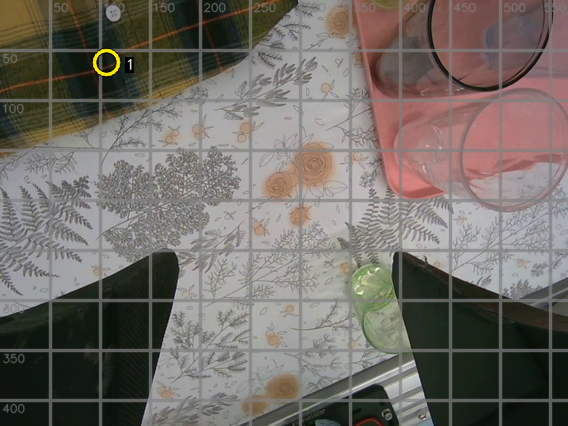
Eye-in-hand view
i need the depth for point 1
That's 304 mm.
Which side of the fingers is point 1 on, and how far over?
Around 158 mm to the left.
